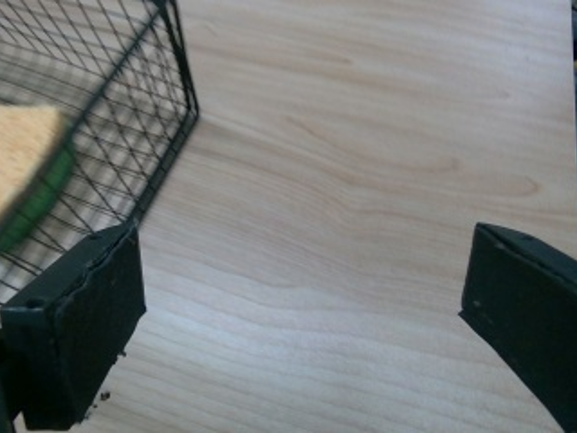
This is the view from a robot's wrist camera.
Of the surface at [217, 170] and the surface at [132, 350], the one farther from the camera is the surface at [217, 170].
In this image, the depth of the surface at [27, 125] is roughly 18.4 cm.
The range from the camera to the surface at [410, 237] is 19.5 cm.
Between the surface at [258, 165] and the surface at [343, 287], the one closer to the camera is the surface at [343, 287].
